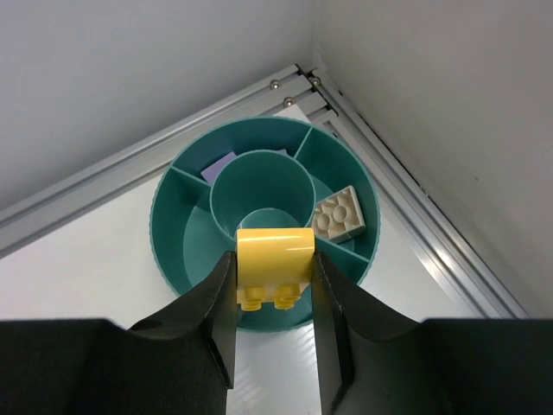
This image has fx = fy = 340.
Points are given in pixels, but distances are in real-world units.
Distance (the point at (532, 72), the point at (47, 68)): 13.7 in
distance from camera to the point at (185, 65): 13.3 in
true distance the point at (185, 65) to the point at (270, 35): 3.9 in
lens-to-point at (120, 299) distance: 11.4 in
